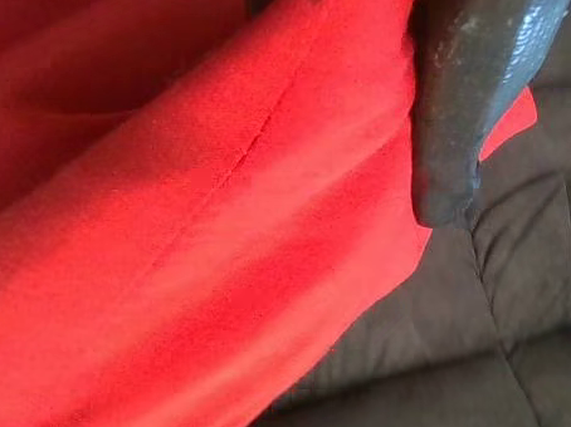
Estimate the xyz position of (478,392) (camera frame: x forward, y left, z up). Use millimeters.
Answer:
(560, -225, -210)

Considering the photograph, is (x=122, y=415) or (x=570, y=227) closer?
(x=122, y=415)

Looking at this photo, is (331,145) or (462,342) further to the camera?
(462,342)

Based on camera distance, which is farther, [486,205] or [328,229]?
[486,205]

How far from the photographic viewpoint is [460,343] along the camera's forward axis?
1.954ft

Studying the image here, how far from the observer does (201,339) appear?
0.076 m

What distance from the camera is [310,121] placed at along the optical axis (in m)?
0.059

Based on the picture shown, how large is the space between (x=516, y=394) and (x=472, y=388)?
56 mm

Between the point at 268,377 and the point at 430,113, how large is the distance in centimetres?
5.3

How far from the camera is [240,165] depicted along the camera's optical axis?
0.206ft

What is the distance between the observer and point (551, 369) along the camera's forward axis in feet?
1.878

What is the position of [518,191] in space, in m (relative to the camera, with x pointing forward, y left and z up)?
(0.644, -0.314, 0.030)

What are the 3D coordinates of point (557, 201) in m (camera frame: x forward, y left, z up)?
(0.634, -0.365, 0.016)

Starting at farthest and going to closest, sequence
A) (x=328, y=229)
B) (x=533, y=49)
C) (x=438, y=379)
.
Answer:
(x=438, y=379)
(x=328, y=229)
(x=533, y=49)

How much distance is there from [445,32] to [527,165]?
26.60 inches

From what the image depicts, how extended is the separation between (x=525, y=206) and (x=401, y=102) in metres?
0.652

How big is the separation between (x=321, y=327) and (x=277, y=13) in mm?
53

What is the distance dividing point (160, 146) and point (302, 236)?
0.023m

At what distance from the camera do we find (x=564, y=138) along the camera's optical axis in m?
0.650

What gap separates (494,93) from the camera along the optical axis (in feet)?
0.189

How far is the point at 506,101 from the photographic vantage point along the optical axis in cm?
6.0

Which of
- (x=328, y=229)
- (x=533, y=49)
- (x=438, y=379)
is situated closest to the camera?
(x=533, y=49)

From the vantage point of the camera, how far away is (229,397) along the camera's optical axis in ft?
0.278
